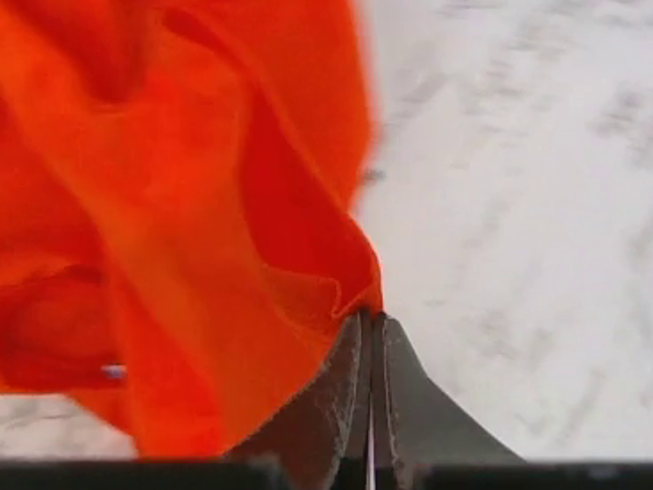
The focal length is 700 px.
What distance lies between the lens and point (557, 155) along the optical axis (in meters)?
0.453

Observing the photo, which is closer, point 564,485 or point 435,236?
point 564,485

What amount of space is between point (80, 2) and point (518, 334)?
0.335 m

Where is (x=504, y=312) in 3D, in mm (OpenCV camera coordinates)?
(119, 45, 457)

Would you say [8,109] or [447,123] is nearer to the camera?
[8,109]

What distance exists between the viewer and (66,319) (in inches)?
12.12

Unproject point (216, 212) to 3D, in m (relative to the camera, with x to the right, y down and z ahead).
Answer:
(-0.042, -0.012, 0.273)

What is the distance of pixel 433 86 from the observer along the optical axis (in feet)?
1.300

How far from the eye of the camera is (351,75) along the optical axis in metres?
0.342

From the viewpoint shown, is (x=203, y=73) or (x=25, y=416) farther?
(x=25, y=416)

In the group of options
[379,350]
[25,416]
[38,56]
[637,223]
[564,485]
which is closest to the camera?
[564,485]

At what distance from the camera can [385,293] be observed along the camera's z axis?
40.8cm

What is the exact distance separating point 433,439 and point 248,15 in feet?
0.865

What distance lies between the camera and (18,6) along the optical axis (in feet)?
0.892

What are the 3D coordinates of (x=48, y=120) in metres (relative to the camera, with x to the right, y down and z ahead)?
(-0.105, -0.047, 0.271)

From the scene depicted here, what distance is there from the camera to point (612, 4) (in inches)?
17.79

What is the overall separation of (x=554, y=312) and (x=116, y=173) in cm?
32.7

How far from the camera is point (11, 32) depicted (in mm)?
269

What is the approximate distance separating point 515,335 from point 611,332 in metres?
0.102

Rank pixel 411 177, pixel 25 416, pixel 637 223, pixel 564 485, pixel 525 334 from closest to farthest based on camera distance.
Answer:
pixel 564 485 < pixel 25 416 < pixel 411 177 < pixel 525 334 < pixel 637 223

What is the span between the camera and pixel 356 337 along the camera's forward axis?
13.1 centimetres

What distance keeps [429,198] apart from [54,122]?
0.709 ft

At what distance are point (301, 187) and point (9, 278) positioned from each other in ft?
0.408
